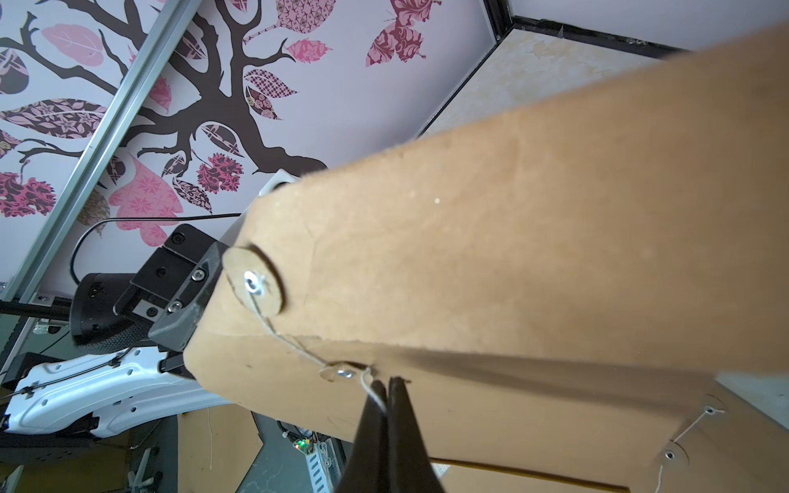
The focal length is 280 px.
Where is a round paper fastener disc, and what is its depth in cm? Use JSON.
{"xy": [242, 262], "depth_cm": 9.1}
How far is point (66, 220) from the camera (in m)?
0.47
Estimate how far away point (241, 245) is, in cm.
9.5
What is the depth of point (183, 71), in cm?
44.7
